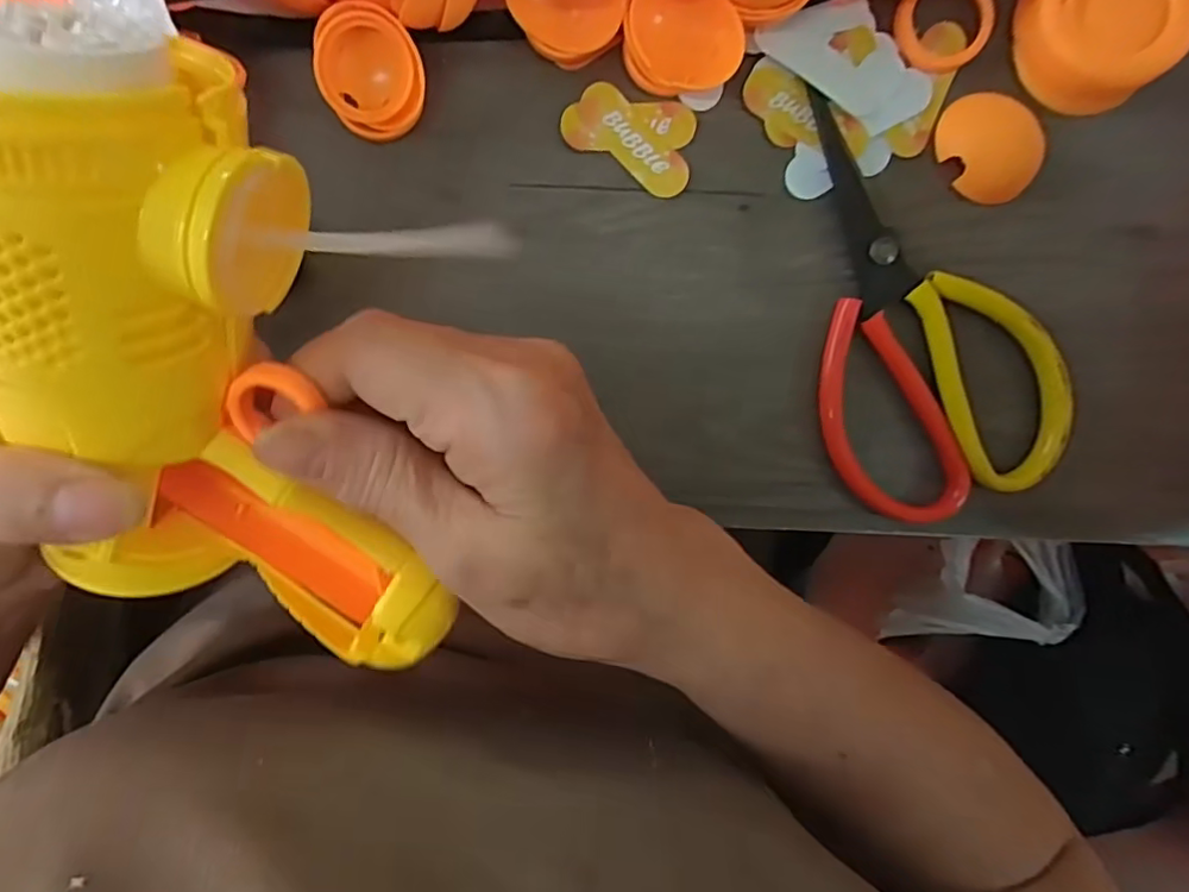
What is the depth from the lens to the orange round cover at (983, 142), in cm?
25.6
